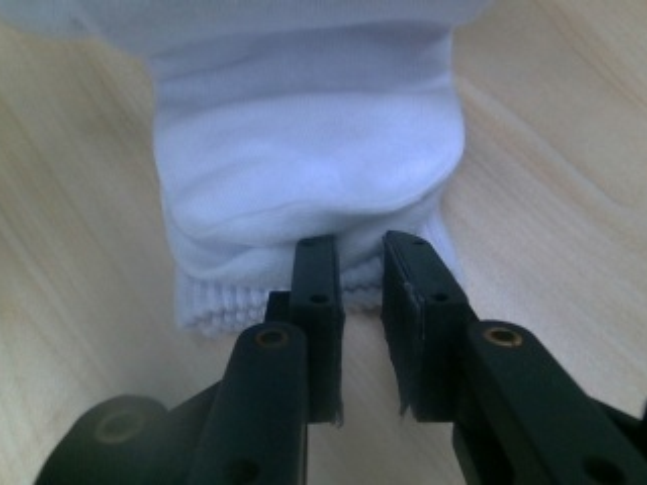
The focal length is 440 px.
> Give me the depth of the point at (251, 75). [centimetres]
About 9.1 cm
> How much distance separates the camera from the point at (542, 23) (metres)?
About 0.140 m
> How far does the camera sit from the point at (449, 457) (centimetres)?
About 11.2 cm
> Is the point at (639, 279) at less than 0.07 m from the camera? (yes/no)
No
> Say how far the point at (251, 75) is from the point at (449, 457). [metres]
About 0.103 m
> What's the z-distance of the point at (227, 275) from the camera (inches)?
About 3.9 in
